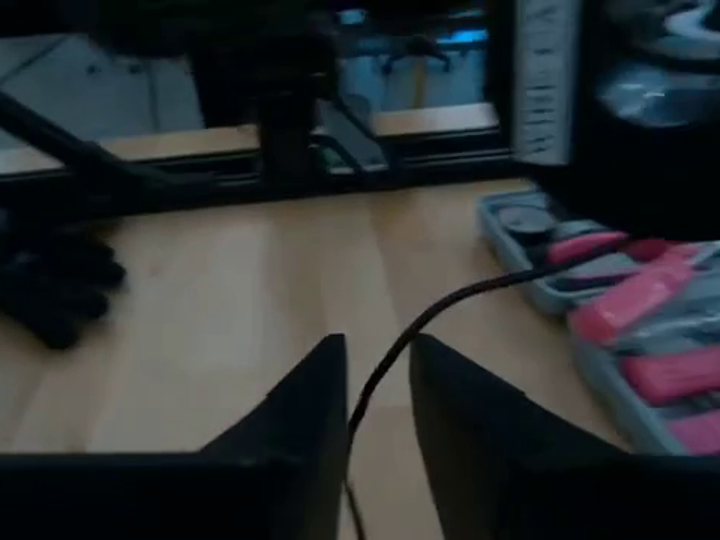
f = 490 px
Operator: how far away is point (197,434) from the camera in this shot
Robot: approx. 24.8 cm
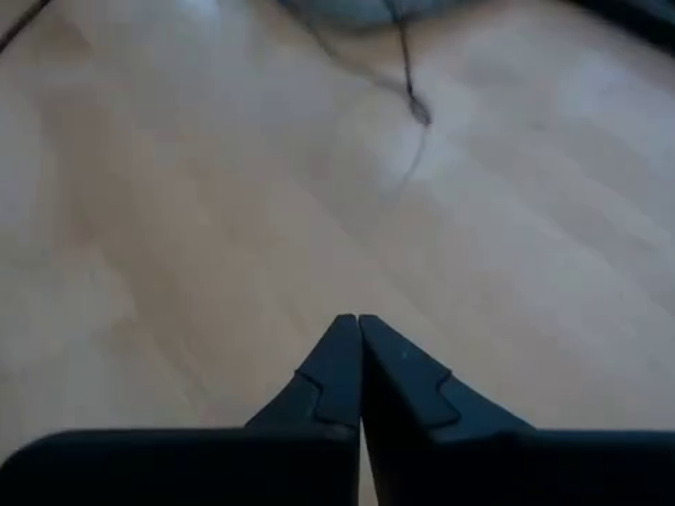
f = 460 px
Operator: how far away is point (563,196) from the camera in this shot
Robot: approx. 22.5 cm
